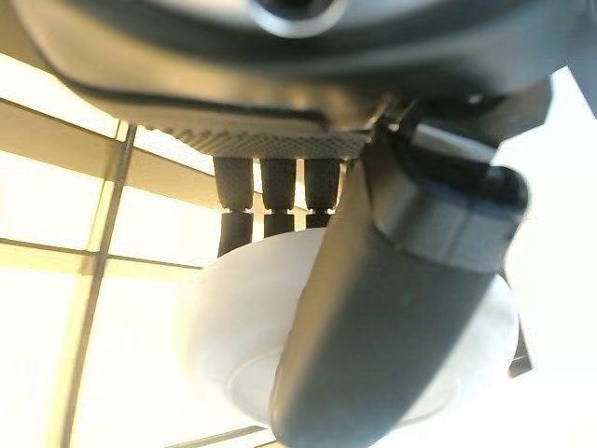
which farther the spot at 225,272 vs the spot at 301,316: the spot at 225,272
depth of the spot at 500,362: 4.5 in
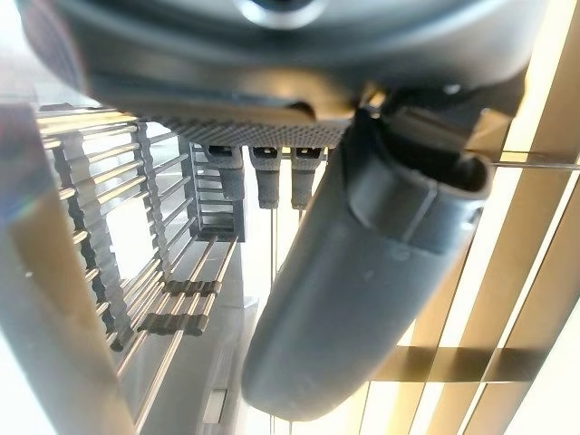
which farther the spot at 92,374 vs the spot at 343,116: the spot at 92,374
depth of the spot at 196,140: 3.8 in
